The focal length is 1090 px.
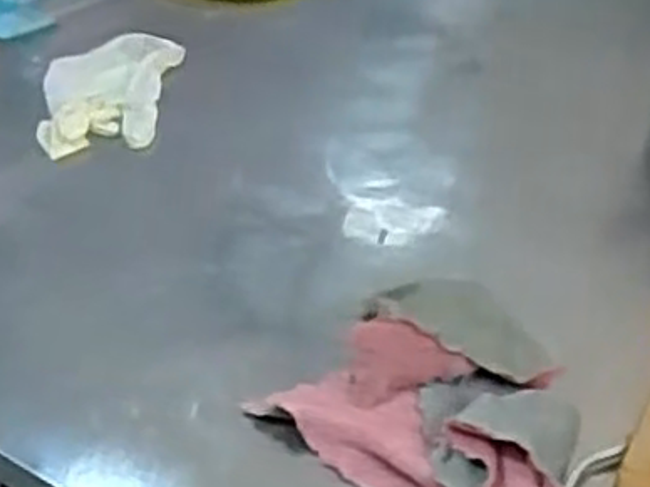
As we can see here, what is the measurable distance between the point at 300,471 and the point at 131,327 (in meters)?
0.159

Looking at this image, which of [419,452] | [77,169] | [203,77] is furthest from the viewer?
[203,77]

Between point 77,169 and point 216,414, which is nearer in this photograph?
point 216,414

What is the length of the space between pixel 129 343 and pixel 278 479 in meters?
0.141

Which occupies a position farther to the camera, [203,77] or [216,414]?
[203,77]

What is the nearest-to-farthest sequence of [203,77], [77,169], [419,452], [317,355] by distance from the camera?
[419,452], [317,355], [77,169], [203,77]

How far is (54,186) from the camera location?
803 mm

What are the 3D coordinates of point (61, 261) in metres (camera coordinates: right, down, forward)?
(-0.183, 0.013, 0.754)

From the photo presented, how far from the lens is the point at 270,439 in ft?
2.113

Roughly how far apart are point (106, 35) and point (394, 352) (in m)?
0.450

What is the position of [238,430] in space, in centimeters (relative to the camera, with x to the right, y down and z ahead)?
(-5.1, 11.1, 64.7)

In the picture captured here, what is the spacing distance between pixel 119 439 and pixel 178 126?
293 mm

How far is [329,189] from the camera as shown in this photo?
0.798 m

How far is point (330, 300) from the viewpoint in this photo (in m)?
0.729

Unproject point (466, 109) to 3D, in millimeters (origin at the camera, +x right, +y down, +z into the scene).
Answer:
(112, -106, 870)

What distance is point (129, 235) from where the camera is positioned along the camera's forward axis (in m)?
0.774

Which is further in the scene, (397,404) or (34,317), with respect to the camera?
(34,317)

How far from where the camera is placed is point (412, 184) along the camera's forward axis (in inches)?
32.05

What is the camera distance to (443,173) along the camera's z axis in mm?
821

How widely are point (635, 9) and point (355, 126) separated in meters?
0.340

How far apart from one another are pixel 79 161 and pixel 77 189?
0.032 meters

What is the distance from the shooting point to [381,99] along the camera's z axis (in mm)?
877

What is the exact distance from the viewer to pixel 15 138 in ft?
2.928
